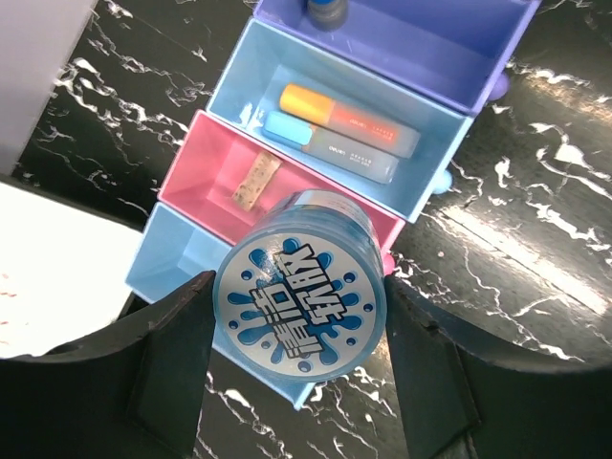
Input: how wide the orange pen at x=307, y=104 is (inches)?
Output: Probably around 0.9 in.
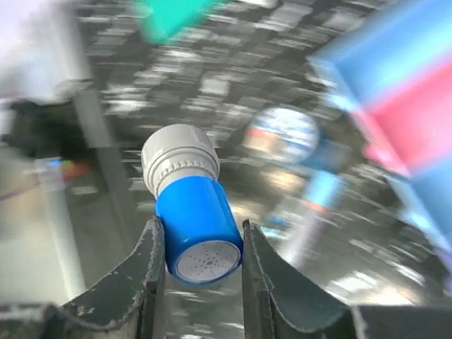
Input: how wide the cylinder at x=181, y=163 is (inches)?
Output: Probably around 1.0 in.
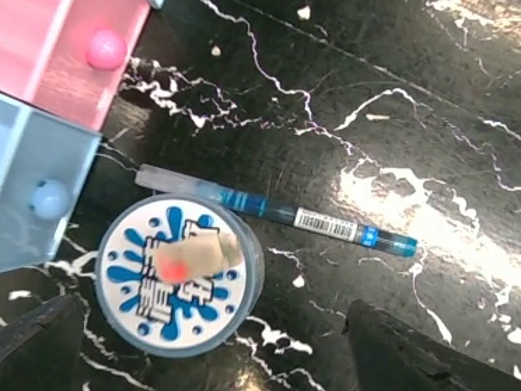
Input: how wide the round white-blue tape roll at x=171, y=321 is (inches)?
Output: Probably around 2.5 in.
